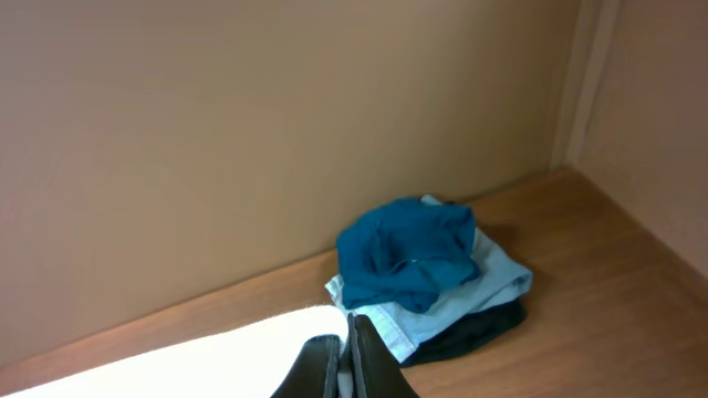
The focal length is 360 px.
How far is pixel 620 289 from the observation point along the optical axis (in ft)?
1.863

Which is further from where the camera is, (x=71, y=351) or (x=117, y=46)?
(x=71, y=351)

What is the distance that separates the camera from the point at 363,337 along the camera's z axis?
0.246ft

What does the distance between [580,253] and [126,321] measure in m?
0.944

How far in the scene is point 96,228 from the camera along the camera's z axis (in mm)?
609

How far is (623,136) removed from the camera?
0.617 meters

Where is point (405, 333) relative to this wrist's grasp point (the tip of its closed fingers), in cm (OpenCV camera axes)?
(8.7, 17.9, 47.1)

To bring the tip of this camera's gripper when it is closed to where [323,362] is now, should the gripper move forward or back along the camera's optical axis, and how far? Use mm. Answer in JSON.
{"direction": "back", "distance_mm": 29}

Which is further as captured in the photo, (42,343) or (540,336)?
(42,343)

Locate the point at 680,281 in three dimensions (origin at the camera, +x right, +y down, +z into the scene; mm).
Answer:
(513, 130, 552)

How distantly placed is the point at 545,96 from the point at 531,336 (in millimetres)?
414

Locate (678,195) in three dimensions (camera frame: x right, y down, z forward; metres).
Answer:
(0.510, -0.004, 0.552)

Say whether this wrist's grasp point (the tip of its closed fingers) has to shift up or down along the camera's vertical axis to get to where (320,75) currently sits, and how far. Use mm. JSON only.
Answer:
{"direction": "up", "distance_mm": 212}

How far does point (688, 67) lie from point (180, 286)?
93.5 centimetres

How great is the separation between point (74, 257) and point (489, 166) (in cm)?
80.6

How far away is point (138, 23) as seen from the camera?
425 mm

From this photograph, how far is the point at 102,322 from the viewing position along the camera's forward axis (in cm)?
78.5

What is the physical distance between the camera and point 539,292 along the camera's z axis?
599 millimetres

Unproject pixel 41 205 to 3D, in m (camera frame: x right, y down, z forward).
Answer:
(-0.482, 0.011, 0.554)

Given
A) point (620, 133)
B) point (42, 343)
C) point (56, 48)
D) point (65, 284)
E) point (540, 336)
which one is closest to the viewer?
point (56, 48)

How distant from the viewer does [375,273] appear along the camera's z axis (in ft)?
1.973

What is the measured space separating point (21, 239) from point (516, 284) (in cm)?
81.2

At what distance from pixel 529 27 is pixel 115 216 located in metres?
0.732

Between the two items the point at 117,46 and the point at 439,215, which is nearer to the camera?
the point at 117,46

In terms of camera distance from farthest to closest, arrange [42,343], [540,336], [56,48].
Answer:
[42,343] > [540,336] > [56,48]

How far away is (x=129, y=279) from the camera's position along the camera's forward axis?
0.713 meters

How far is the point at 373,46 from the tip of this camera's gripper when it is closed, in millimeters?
483
